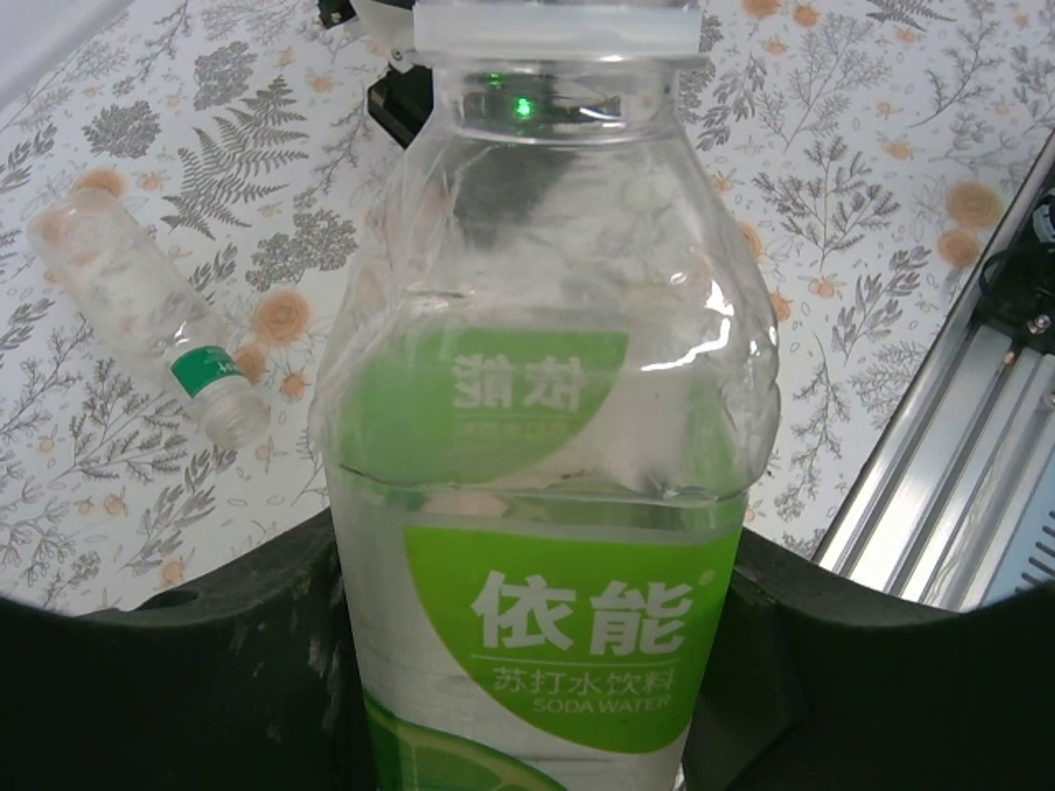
Side to side, the width of the labelled bottle seen at <155, 322> is about 7 centimeters.
The straight-line distance between the labelled bottle seen at <155, 322> and the green label seen at <206, 363> is 5 centimeters.
